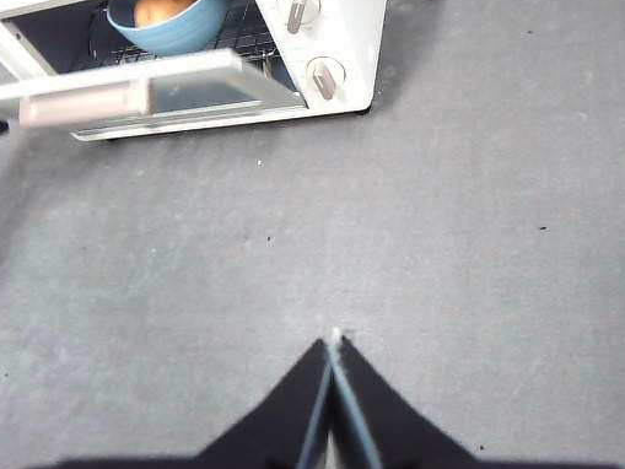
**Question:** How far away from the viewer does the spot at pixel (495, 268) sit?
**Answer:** 0.445 m

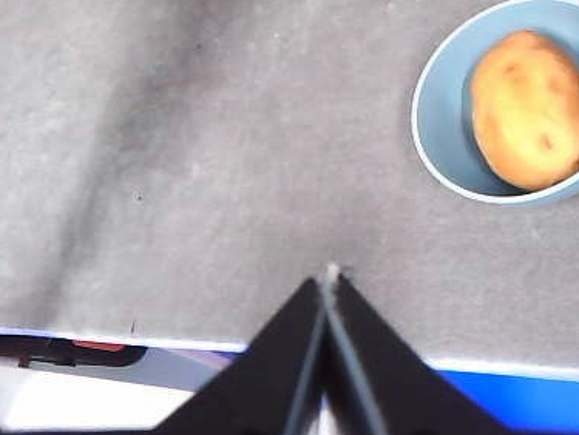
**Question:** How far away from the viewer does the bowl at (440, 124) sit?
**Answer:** 0.404 m

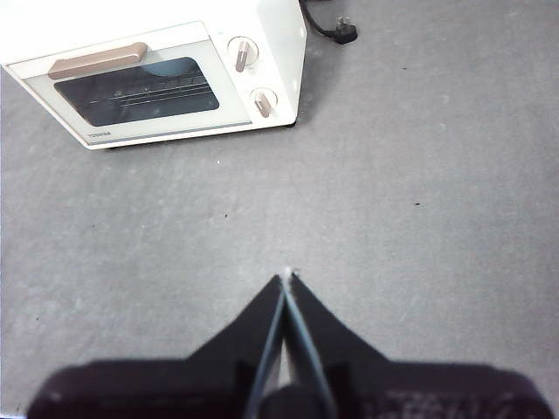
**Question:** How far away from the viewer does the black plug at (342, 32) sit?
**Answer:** 0.656 m

